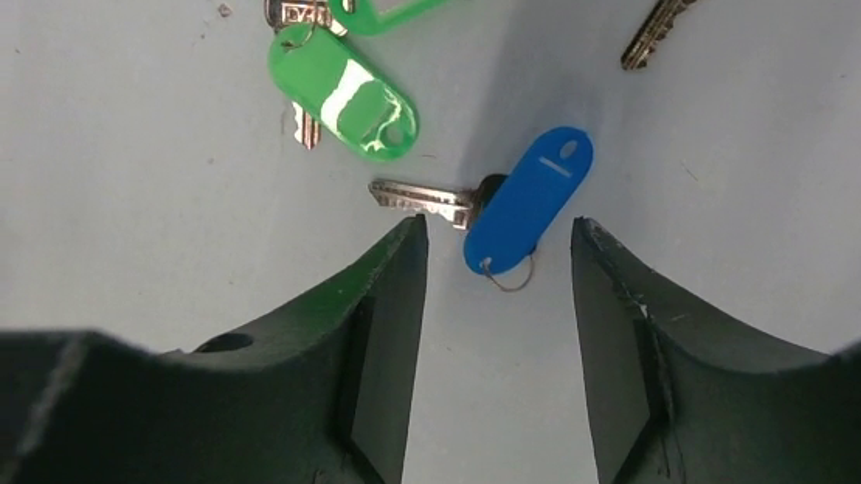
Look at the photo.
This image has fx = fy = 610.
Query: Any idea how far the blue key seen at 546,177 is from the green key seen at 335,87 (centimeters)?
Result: Straight line: 6.5 centimeters.
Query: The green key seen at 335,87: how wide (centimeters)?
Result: Best guess: 2.2 centimeters.
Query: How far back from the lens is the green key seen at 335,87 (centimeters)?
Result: I'd estimate 17.3 centimeters.
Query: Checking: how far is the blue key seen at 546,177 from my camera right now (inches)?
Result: I'd say 6.5 inches.
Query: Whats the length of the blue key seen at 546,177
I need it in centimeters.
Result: It's 4.9 centimeters long.
